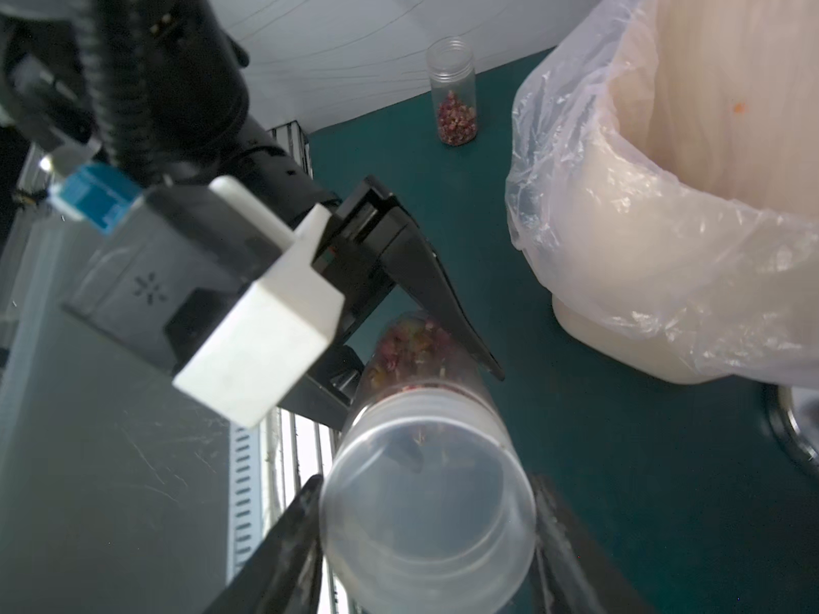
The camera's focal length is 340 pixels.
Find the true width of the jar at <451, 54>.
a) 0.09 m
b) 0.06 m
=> b
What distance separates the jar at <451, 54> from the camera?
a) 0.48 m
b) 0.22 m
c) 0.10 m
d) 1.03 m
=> a
